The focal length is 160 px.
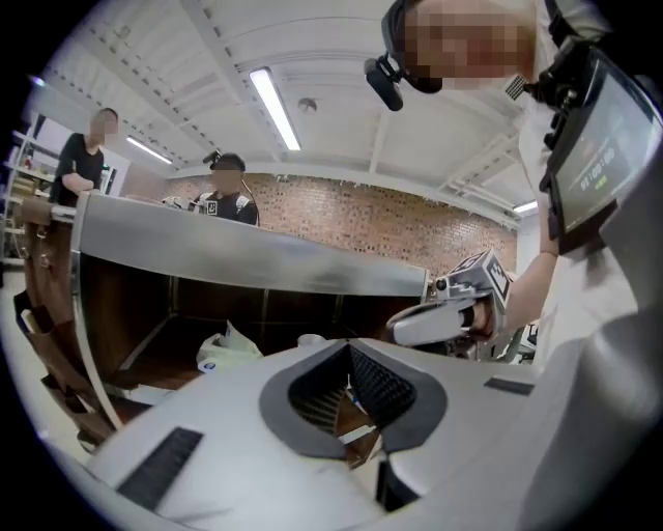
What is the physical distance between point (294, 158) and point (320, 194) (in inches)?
38.13

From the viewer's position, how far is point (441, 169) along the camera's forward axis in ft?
6.860

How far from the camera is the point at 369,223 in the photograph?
2486 mm

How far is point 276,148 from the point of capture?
2.291 meters

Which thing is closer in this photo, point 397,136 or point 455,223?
point 397,136

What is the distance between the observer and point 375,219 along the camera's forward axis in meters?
2.486

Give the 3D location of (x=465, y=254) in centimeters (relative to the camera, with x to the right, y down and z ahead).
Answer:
(228.1, -11.0, 239.4)

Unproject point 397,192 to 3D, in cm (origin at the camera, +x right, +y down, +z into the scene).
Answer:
(99.7, -118.3, 250.0)

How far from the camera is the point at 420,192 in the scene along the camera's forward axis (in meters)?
2.468

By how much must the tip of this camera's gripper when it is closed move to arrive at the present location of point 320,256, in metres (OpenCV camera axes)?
(-0.037, -0.060, 0.133)

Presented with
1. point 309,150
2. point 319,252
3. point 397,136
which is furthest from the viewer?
point 309,150

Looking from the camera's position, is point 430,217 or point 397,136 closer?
point 397,136

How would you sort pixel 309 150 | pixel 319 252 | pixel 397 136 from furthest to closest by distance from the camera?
pixel 309 150 → pixel 397 136 → pixel 319 252

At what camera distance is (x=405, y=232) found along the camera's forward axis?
2.455 m

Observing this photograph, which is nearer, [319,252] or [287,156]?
[319,252]

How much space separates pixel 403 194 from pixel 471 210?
4.739ft

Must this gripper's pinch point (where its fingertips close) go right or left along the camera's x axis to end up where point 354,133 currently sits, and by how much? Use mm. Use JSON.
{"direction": "right", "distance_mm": 207}

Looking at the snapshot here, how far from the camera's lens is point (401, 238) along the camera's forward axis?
245.3 centimetres

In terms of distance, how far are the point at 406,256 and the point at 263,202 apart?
2648 mm

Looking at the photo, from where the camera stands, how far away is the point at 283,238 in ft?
0.689

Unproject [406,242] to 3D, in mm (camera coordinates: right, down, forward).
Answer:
(1097, -304, 2445)

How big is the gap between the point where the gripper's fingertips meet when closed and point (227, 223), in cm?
19.0

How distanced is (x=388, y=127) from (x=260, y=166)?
7.809 feet

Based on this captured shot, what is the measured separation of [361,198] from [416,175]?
1.139 meters

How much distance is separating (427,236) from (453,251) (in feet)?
1.862

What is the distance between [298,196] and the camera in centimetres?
256.1
